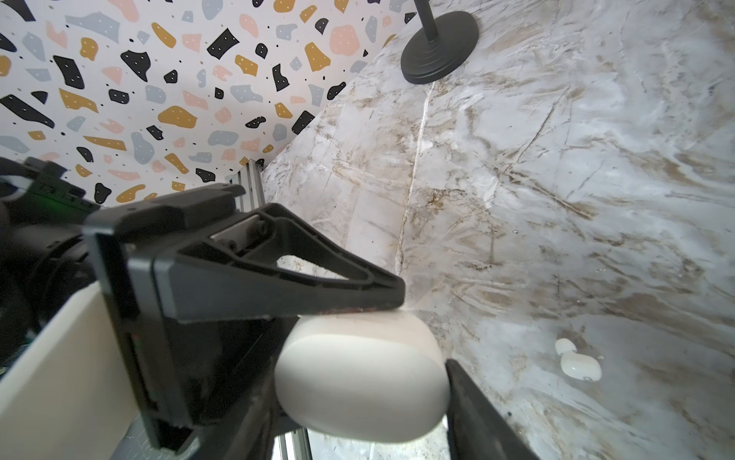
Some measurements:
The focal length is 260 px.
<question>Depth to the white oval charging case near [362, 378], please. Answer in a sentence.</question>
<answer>The camera is separated from the white oval charging case by 8.2 centimetres.</answer>
